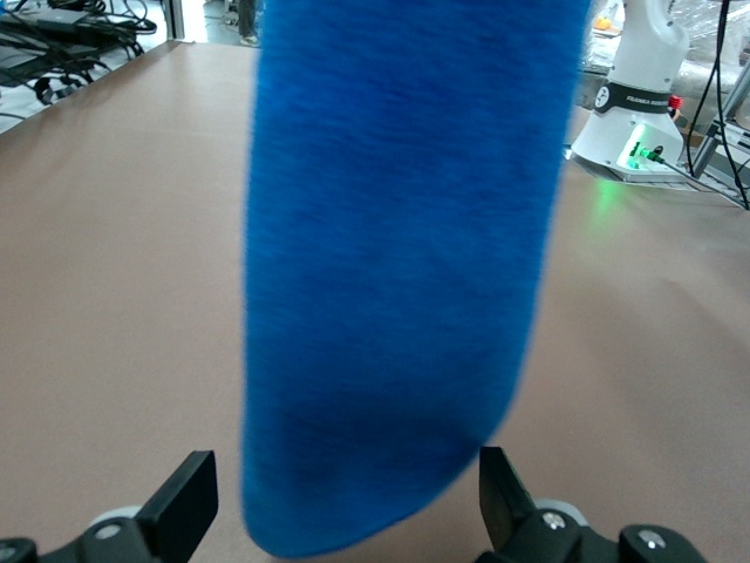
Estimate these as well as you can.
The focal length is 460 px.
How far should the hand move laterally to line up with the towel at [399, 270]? 1.6 cm to the right
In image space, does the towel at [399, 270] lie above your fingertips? yes
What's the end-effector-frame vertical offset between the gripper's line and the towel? 7.0 cm up
